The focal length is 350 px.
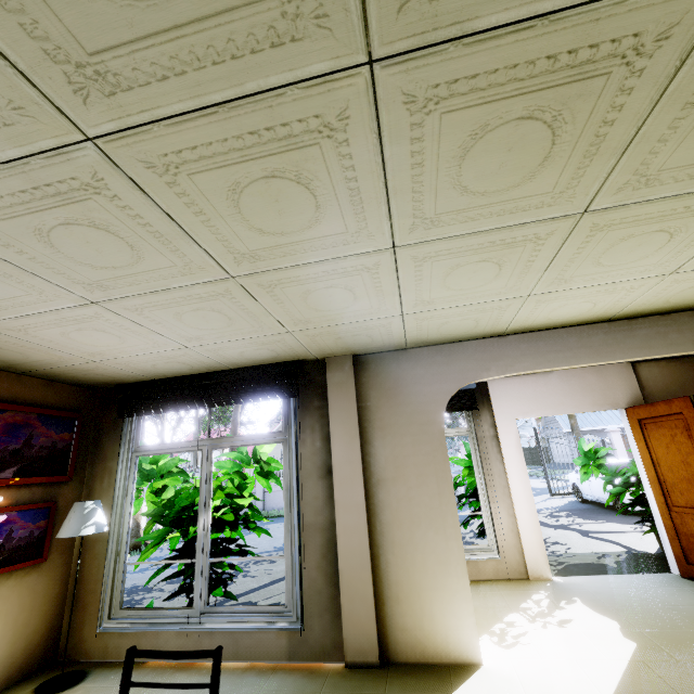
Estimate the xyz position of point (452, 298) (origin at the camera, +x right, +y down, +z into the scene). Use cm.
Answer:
(82, -38, 270)

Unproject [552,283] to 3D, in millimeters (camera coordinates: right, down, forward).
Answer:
(1533, -473, 2588)

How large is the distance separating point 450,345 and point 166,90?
3.21 meters

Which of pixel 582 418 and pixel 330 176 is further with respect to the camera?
pixel 582 418

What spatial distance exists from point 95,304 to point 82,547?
3.18 m

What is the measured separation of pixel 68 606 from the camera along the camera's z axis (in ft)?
12.1

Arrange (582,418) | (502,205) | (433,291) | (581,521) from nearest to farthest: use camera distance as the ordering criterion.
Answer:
(502,205), (433,291), (581,521), (582,418)

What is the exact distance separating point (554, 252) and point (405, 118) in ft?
4.76

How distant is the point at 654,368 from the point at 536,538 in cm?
305

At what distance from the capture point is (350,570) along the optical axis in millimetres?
3199

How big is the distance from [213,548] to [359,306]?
3861mm

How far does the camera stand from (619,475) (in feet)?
18.7

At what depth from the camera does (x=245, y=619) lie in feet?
10.8

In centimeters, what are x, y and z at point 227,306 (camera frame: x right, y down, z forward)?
(-87, -29, 252)

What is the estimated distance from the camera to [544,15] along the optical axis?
0.98 m

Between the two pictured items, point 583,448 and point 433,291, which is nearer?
point 433,291

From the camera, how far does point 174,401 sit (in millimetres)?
4020

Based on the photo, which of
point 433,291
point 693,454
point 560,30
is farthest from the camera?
point 693,454

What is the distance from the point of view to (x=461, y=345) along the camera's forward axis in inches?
145

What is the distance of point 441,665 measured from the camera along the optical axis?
2.91 metres

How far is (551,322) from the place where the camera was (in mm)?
3395

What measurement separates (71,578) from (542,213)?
550 centimetres

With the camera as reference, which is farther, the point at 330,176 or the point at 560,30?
the point at 330,176
